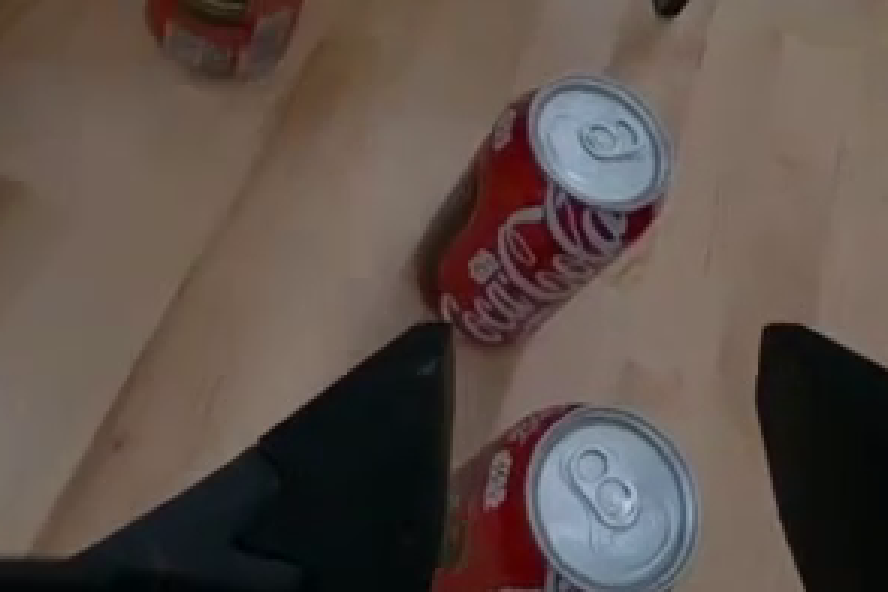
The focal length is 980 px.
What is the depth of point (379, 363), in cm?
9.2
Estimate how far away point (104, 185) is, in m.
0.390
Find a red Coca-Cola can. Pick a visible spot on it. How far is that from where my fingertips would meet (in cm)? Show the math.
Where the fingertips would meet: pixel (613, 373), depth ≈ 11.0 cm
Red Coca-Cola can: pixel (554, 203), depth ≈ 32.3 cm
Ahead = object depth − fingertip depth = 32.3 − 11.0 = 21.3 cm
Right of the fingertips ≈ 0.0 cm
Down from the fingertips ≈ -1.8 cm
Total distance = √(ahead² + right² + down²) = √(21.3² + 0.0² + (-1.8)²) = 21.4 cm
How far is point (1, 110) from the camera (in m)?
0.389
